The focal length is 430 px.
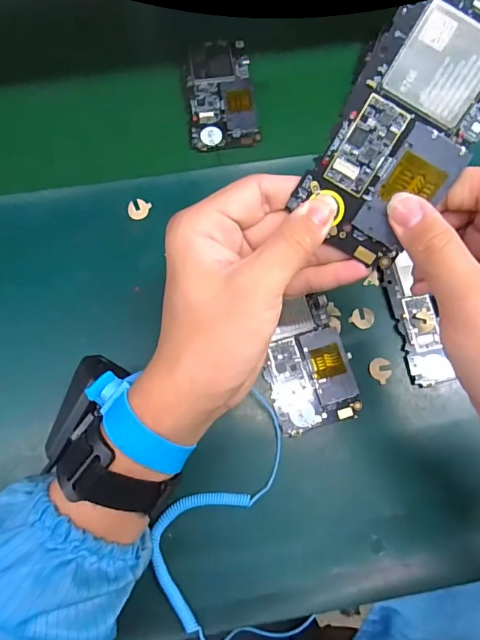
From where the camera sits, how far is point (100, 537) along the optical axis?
0.769 feet

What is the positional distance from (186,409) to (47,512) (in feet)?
0.31

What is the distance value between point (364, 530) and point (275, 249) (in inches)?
8.97

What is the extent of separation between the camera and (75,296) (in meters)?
0.36

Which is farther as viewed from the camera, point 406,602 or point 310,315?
point 406,602

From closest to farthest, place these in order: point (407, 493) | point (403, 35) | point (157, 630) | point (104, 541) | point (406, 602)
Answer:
point (403, 35), point (104, 541), point (157, 630), point (407, 493), point (406, 602)

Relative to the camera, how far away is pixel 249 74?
0.42 metres

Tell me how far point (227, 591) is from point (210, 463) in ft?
0.29

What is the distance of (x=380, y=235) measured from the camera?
0.23 m

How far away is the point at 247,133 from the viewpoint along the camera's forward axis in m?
0.41

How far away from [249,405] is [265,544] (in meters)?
0.10

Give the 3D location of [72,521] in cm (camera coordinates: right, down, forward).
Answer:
(-8.9, 10.7, 22.8)

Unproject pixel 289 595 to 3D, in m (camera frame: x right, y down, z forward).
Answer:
(0.035, 0.192, 0.300)

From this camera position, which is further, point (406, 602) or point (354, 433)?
point (406, 602)

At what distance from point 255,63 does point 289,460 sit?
1.231 ft

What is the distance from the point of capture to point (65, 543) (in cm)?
22.6

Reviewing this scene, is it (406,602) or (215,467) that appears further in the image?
(406,602)

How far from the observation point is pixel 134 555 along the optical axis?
0.25m

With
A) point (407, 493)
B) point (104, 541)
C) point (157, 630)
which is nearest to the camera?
point (104, 541)

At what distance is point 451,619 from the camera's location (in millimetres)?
456

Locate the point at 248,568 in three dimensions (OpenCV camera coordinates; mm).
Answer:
(6, 177, 307)

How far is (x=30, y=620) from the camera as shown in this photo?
8.38 inches

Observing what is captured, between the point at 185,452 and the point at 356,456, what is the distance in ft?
0.49
